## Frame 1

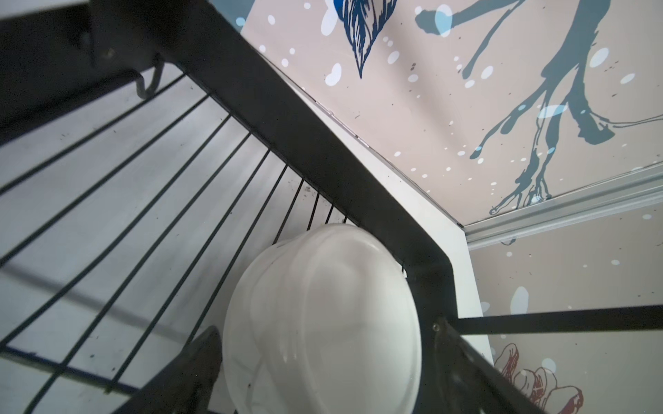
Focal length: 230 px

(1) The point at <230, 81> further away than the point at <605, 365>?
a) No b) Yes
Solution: a
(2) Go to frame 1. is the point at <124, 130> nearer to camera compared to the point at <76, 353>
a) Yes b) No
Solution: b
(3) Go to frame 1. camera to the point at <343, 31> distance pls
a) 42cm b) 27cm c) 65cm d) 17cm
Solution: b
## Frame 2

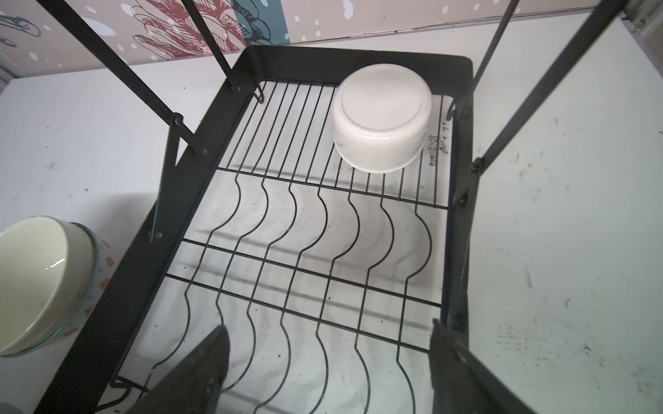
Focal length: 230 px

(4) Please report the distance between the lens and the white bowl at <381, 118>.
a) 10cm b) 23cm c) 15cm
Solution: b
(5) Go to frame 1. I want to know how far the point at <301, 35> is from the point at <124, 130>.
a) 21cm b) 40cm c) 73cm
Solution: a
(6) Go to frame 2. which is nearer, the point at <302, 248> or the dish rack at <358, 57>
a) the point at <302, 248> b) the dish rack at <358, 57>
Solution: a
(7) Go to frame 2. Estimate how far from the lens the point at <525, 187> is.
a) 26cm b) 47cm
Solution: a
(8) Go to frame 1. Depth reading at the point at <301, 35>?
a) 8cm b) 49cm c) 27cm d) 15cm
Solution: c
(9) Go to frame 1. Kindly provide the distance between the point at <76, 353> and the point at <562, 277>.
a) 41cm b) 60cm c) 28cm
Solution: b
